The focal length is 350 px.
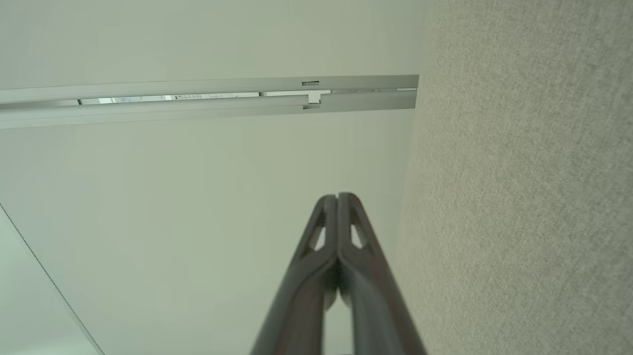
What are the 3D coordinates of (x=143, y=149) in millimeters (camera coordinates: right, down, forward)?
(-372, -61, 771)

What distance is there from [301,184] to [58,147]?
0.53 m

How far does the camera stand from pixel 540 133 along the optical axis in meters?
0.18

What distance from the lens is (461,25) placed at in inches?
10.58

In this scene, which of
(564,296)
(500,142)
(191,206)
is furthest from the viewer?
(191,206)

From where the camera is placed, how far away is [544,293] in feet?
0.59

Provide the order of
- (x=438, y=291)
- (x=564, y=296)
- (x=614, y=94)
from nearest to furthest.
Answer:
(x=614, y=94)
(x=564, y=296)
(x=438, y=291)

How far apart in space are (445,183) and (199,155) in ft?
1.99

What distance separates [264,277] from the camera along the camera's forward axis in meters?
1.00

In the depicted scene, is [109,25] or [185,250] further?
[185,250]

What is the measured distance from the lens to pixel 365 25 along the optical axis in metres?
0.66

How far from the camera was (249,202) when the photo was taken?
0.86 meters

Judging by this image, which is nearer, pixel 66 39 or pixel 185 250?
pixel 66 39

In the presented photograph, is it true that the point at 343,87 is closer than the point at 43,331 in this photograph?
Yes

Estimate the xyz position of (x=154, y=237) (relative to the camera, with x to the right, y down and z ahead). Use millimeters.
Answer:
(-409, 153, 903)

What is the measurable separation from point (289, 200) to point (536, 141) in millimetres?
704

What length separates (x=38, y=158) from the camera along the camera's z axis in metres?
0.78

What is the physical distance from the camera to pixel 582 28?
0.485 ft

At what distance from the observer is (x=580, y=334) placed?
0.16 meters

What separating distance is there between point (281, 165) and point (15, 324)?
102.6 cm

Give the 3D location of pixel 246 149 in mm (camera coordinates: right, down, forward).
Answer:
(-152, -60, 780)

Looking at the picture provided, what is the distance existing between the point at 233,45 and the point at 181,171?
0.31m

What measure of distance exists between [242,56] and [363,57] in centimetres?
23.7
